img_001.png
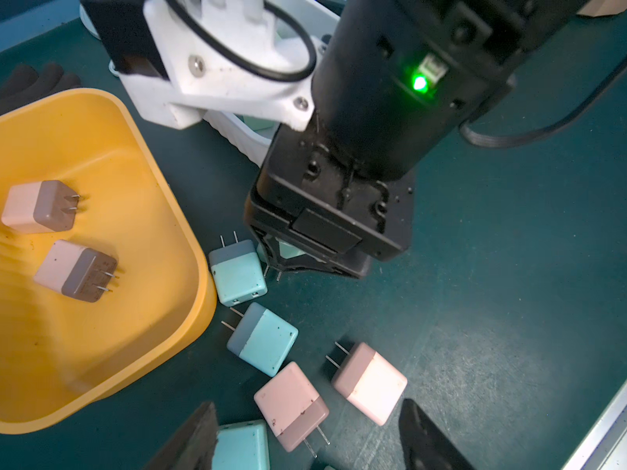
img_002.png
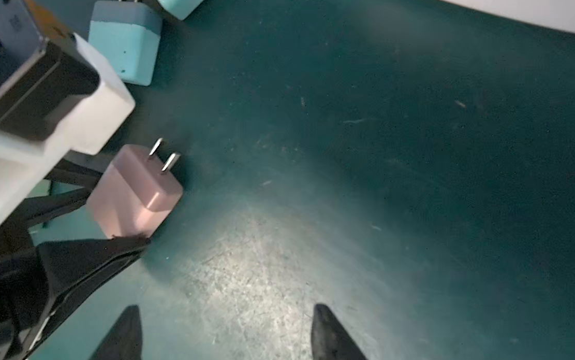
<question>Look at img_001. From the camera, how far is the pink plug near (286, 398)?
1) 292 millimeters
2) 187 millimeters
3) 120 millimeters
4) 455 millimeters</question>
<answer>2)</answer>
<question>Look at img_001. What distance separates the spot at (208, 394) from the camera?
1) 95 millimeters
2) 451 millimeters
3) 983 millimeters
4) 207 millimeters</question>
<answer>4)</answer>
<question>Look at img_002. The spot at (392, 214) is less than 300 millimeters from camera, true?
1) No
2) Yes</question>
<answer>2)</answer>
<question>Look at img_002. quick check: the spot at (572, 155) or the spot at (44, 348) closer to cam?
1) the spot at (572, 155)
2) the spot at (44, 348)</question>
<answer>1)</answer>
